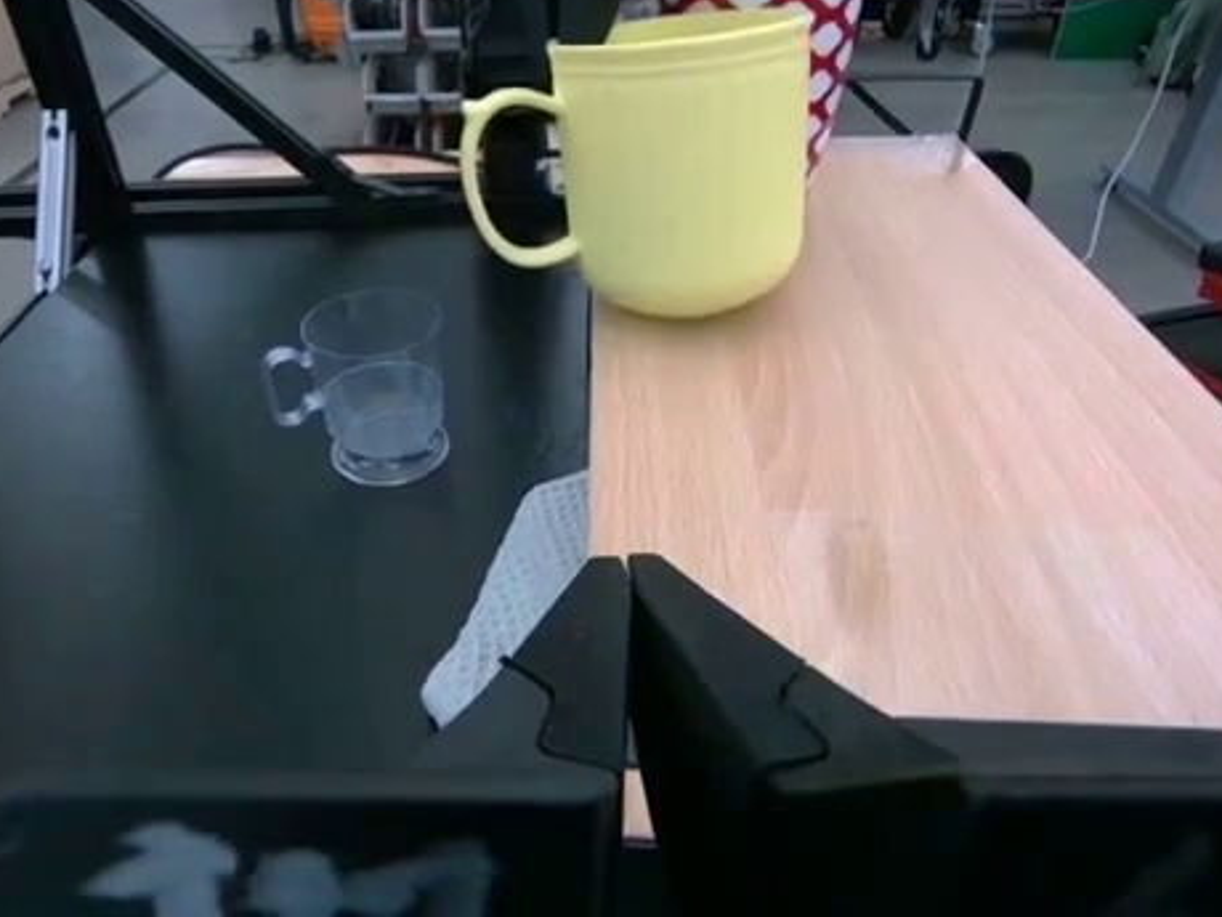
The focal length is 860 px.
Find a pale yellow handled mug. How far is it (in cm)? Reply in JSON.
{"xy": [681, 158], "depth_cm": 26.8}
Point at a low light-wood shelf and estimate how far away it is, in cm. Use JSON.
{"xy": [960, 466], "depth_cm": 24.7}
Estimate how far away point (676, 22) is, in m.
0.31
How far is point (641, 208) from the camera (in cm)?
28.1
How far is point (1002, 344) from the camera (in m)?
0.30
